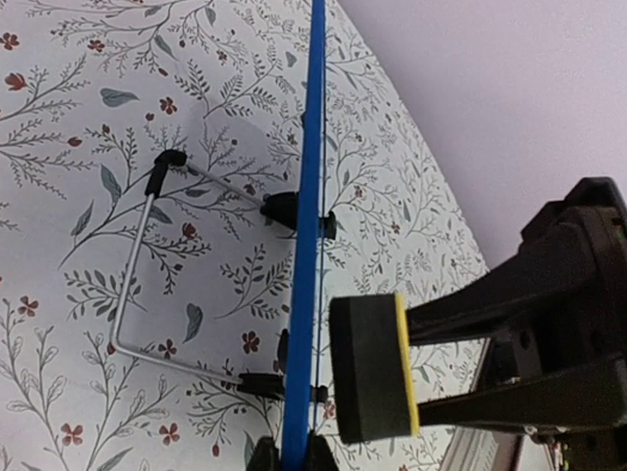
Give the depth of the spot at pixel (404, 7) relative to the camera.
Answer: 674 millimeters
Order the spot at pixel (520, 452) and the spot at pixel (23, 109) by distance to the camera: which is closest?
Answer: The spot at pixel (23, 109)
Let me know the depth of the spot at pixel (565, 240).
Answer: 111 millimeters
what depth is the spot at pixel (496, 262) at
Answer: 767 millimeters
